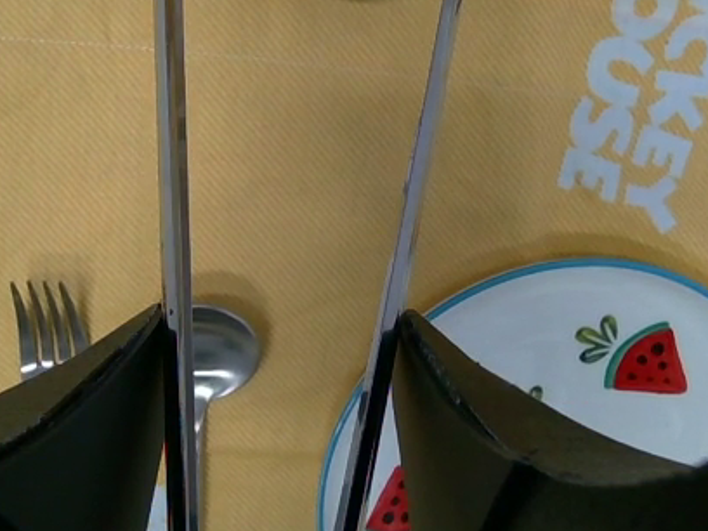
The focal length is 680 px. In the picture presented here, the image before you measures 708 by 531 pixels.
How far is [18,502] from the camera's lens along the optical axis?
0.07 meters

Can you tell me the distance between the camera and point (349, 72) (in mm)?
249

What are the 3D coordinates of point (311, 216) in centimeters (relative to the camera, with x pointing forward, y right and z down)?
(26.1, -1.7, -1.9)

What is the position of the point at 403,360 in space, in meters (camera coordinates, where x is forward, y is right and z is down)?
(0.137, 0.010, 0.019)

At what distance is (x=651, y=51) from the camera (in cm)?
26.5

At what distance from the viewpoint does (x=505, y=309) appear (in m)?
0.28

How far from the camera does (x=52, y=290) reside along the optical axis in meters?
0.25

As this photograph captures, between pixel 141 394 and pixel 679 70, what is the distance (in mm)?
242

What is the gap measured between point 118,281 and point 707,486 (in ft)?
0.79

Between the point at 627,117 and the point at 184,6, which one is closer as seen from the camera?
the point at 184,6

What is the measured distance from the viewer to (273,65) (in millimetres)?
244

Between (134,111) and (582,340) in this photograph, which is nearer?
(134,111)

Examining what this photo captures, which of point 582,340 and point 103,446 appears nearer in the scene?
point 103,446

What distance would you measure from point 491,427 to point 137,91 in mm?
200

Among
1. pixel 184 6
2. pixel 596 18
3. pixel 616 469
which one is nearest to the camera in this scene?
pixel 616 469

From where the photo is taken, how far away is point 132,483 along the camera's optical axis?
11.6 cm

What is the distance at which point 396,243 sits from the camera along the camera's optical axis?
269 millimetres

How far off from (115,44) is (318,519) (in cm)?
20.7

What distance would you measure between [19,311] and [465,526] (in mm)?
213

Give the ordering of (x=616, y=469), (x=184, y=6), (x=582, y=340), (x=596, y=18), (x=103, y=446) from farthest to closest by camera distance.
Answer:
(x=582, y=340) → (x=596, y=18) → (x=184, y=6) → (x=103, y=446) → (x=616, y=469)

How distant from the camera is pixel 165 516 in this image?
0.28m

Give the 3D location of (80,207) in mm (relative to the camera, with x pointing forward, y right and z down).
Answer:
(247, -102, -22)

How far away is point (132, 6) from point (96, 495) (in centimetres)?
18.9
